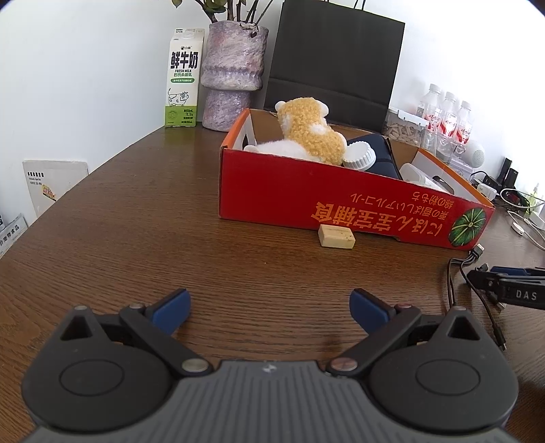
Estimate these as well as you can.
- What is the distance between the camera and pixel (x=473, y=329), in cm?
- Roughly 6.4 centimeters.
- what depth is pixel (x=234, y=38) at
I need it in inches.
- Maybe 15.2 inches.
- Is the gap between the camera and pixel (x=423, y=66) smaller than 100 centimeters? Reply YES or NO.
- YES
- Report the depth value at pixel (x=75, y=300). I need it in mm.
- Close to 136 millimeters.
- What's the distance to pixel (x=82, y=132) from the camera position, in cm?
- Close to 60.4 centimeters.
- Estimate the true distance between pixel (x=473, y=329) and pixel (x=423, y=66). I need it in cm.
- Best guess: 69.5 centimeters.
